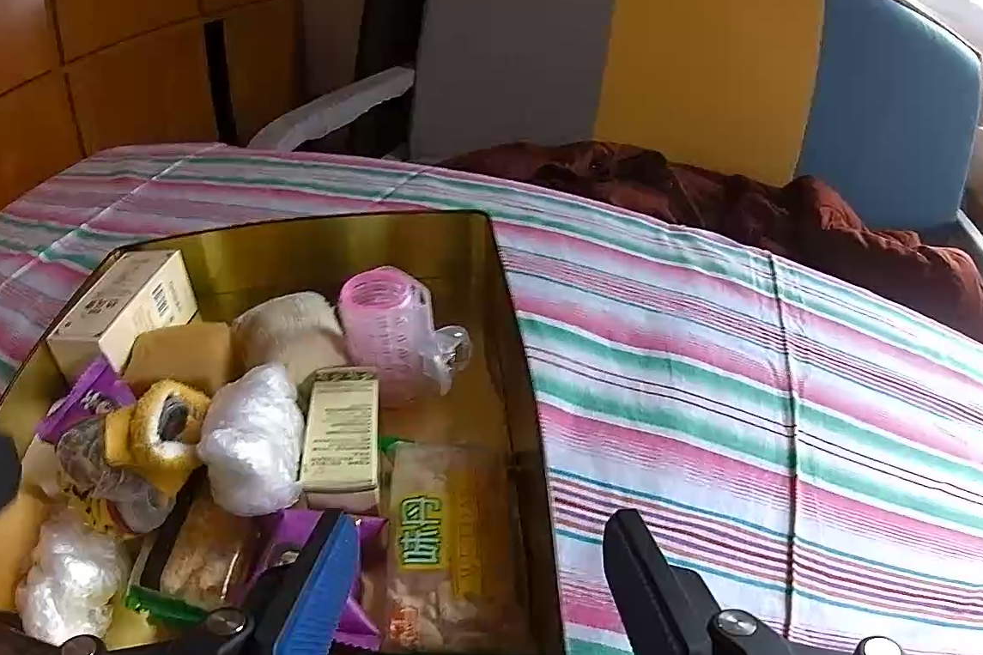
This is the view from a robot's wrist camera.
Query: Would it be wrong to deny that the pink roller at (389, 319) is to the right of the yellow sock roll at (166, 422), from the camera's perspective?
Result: yes
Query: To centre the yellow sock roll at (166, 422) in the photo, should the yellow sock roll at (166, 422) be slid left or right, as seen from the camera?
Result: right
